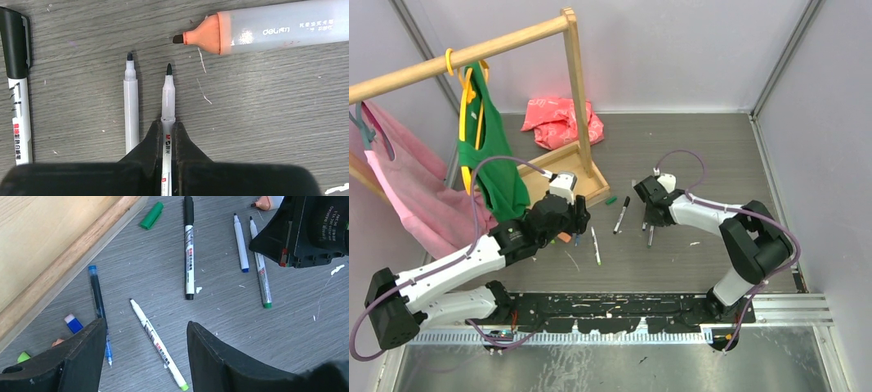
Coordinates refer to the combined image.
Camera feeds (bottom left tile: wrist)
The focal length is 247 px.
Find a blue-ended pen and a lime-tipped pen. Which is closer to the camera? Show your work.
Blue-ended pen: at (240, 243), depth ~ 34.1 cm
Lime-tipped pen: at (158, 345), depth ~ 29.7 cm
Comparison: 29.7 < 34.1
Closer: lime-tipped pen
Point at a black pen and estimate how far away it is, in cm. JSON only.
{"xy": [188, 246], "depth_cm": 32.2}
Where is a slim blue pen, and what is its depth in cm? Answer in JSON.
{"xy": [99, 305], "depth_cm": 29.1}
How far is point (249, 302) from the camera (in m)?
0.340
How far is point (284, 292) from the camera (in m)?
0.354
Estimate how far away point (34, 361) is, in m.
0.083
